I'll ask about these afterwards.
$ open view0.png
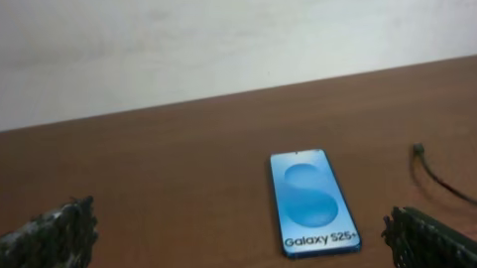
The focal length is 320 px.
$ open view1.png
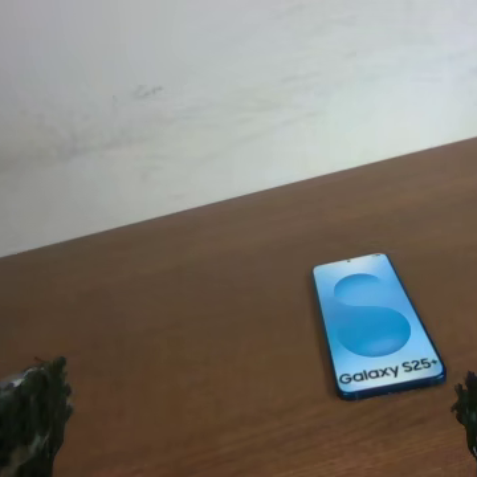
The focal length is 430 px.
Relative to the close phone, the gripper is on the left.
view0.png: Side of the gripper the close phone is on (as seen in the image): right
